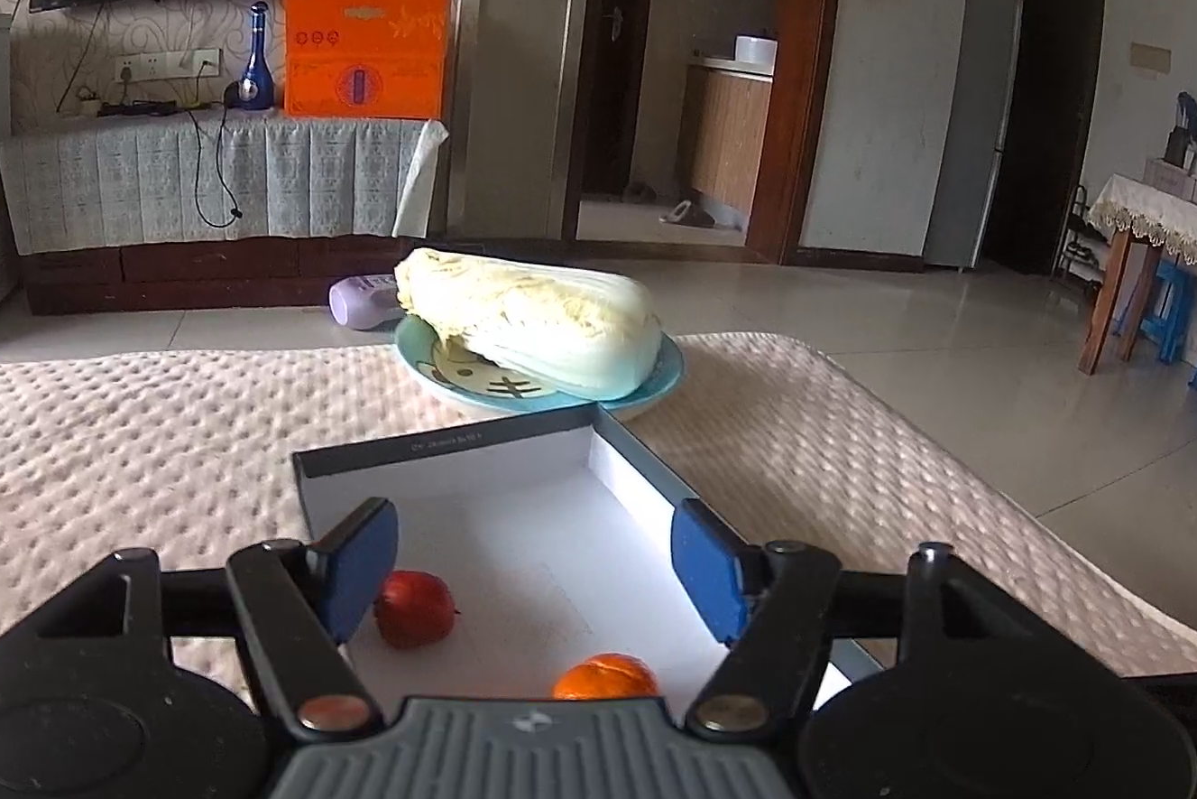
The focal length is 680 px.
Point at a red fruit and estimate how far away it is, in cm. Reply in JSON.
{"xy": [411, 608], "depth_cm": 25.0}
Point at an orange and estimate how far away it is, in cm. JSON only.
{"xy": [605, 676], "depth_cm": 22.0}
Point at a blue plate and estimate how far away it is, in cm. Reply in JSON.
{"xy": [637, 399], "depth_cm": 44.6}
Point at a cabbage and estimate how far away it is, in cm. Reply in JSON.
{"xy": [538, 318], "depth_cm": 44.4}
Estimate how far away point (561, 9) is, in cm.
196.9
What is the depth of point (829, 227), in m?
2.66
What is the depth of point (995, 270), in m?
3.28
